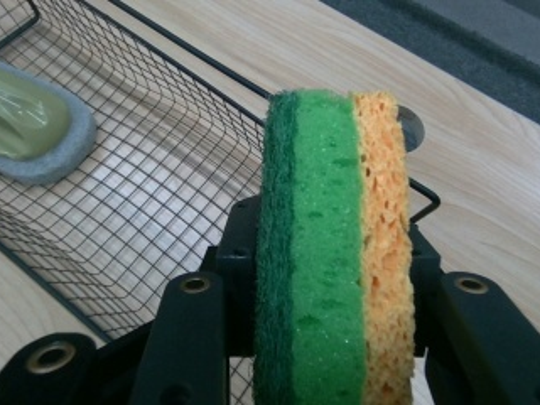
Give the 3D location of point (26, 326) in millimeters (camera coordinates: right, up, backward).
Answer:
(-165, -84, -251)

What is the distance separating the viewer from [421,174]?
30.1 cm

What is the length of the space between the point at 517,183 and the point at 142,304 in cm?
31.2

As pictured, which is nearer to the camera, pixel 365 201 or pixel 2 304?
pixel 365 201

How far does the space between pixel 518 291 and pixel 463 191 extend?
85 millimetres

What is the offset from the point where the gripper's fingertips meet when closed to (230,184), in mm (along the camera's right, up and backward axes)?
(-43, 20, -179)

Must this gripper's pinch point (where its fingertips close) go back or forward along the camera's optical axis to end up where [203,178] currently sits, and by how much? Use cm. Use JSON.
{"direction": "forward", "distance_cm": 18.0}

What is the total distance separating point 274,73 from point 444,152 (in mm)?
166

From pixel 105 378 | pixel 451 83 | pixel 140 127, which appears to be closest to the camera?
pixel 105 378

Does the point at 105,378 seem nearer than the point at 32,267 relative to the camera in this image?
Yes

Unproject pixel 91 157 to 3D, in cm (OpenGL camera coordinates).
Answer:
(-14.2, 3.6, -29.8)

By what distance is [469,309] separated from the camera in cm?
6.3

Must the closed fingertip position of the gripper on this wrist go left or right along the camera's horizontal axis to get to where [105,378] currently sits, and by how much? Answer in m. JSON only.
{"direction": "left", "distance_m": 0.041}

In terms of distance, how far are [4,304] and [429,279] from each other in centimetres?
28.7

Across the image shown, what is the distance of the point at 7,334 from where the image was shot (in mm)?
249

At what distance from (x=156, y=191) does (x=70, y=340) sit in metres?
0.24

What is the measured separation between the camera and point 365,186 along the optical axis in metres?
0.07

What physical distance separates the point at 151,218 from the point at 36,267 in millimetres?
85

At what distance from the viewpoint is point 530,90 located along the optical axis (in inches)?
43.44

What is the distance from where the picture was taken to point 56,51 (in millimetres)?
332

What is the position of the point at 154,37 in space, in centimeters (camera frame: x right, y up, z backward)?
(-10.7, 15.2, -34.1)

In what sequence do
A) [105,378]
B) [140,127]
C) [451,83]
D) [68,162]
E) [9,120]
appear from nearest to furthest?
[105,378] < [9,120] < [68,162] < [140,127] < [451,83]

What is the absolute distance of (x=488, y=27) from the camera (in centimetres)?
119.7

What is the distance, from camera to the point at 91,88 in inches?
12.61

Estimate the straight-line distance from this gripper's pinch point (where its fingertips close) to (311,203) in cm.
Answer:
4.8

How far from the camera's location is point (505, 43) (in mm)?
1173
